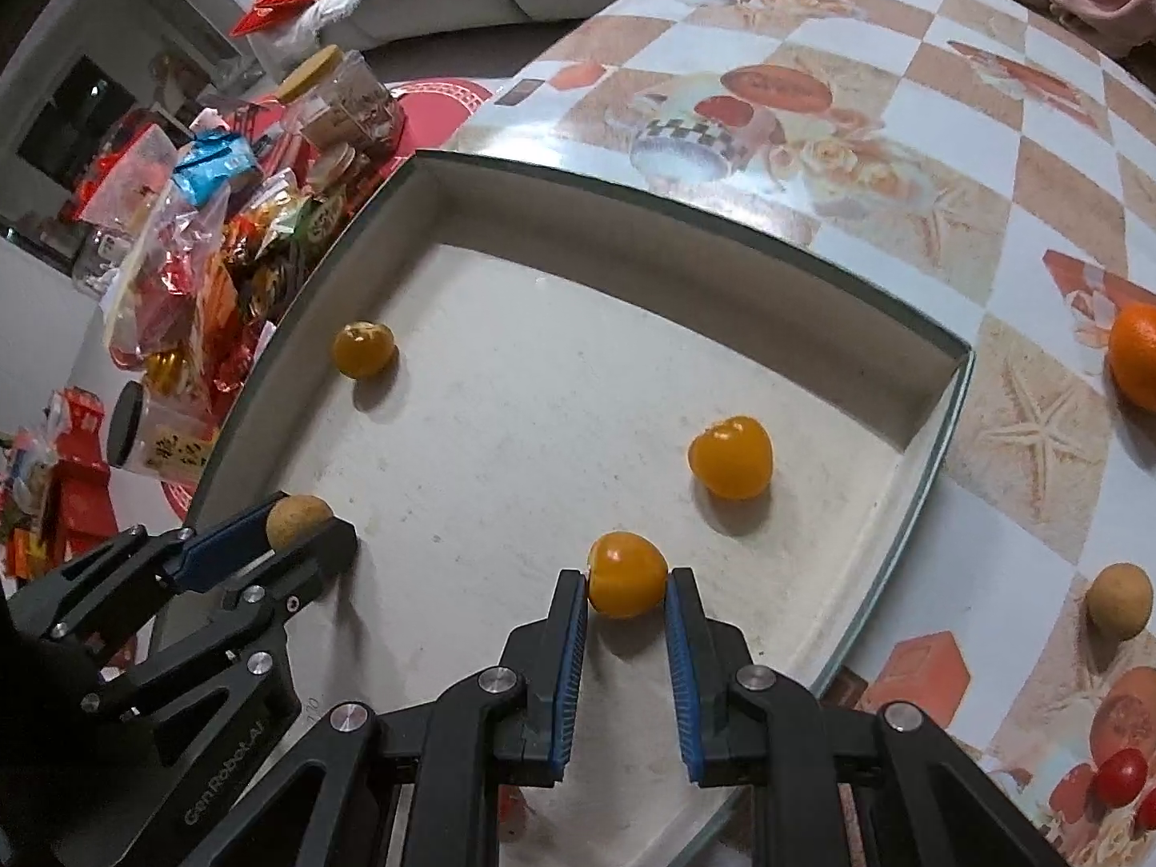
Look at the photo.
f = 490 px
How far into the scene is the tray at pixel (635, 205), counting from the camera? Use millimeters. Approximately 132 millimeters.
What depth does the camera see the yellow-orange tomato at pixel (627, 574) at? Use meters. 0.111 meters.
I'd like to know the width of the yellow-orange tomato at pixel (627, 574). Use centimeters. Best guess: 1.9 centimeters.
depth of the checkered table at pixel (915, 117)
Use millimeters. About 151 millimeters from the camera.
